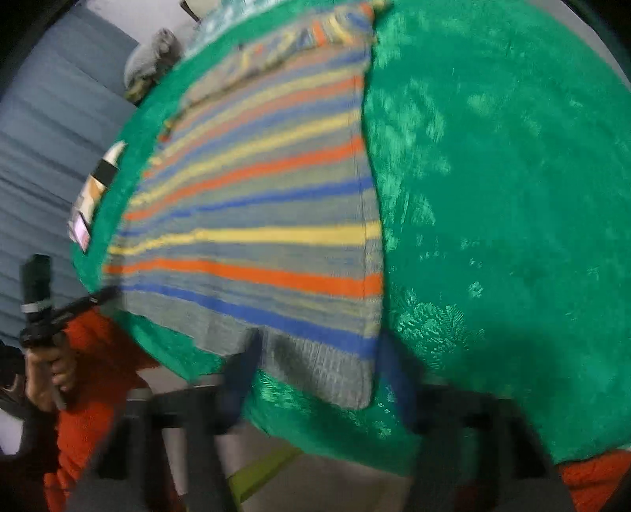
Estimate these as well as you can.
Find the depth of the spot at pixel (183, 325). Measure in m. Answer: 0.159 metres
For the log: distance between the spot at pixel (344, 260) and the spot at pixel (194, 436) in m? Answer: 0.096 metres
How far away does the spot at pixel (404, 212) sit from the point where this was shot in m? Answer: 0.124 metres
Camera distance of the spot at pixel (344, 260) in m? Answer: 0.116 metres
